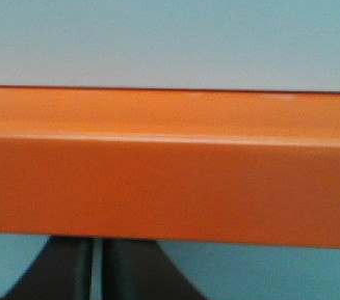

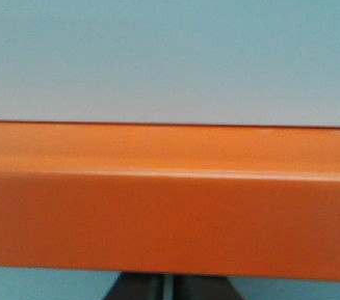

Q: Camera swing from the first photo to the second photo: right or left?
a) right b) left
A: b) left
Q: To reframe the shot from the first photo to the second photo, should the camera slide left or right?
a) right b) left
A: b) left
